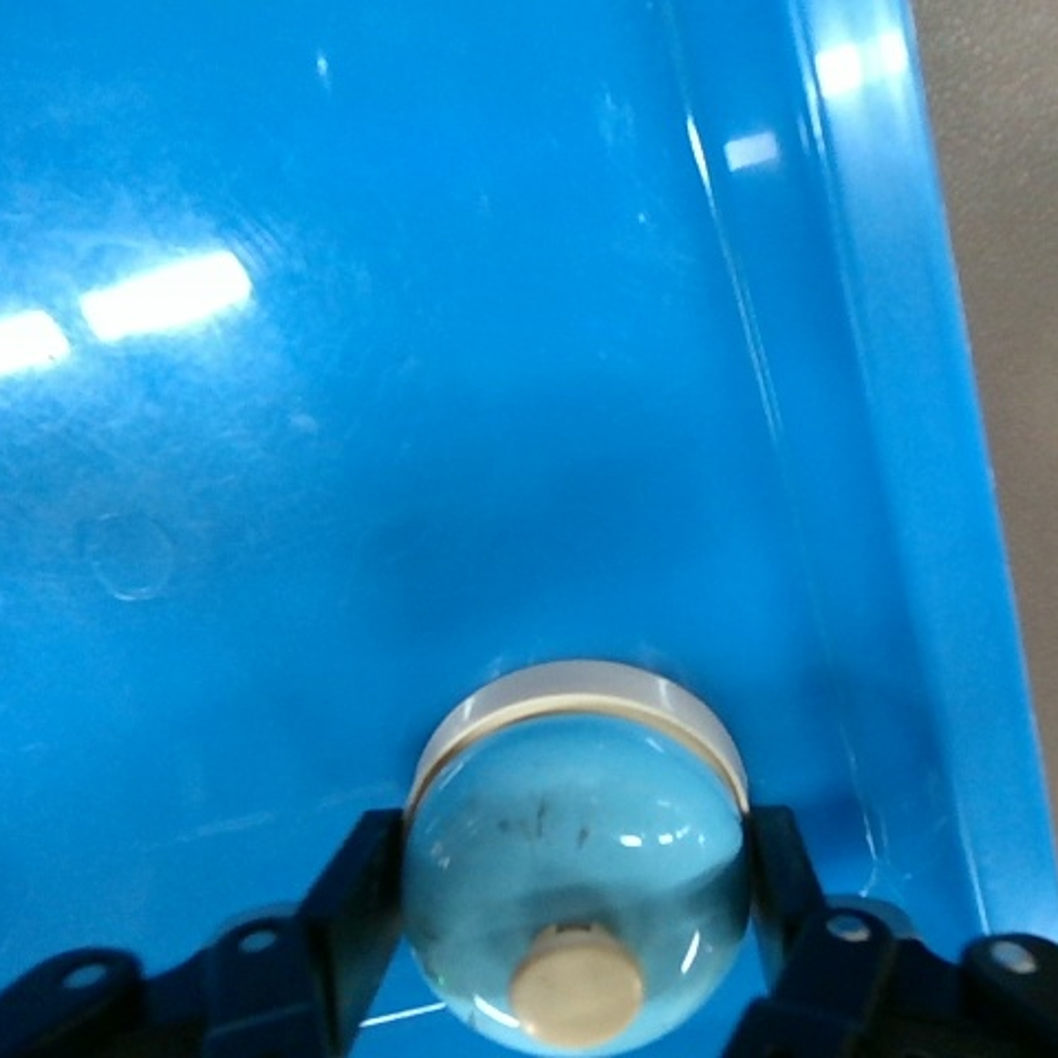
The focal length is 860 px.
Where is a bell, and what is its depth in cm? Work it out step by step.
Position in the image: (576, 849)
Edges: (404, 858), (748, 858)
Size in pixels = 748 - 404 = 344 px
Real size ~ 5.4 cm
Depth = focal length * real size / size in pixels = 860 * 5.4 / 344 = 13.5 cm
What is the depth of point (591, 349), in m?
0.137
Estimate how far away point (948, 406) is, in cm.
11.1
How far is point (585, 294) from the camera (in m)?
0.135
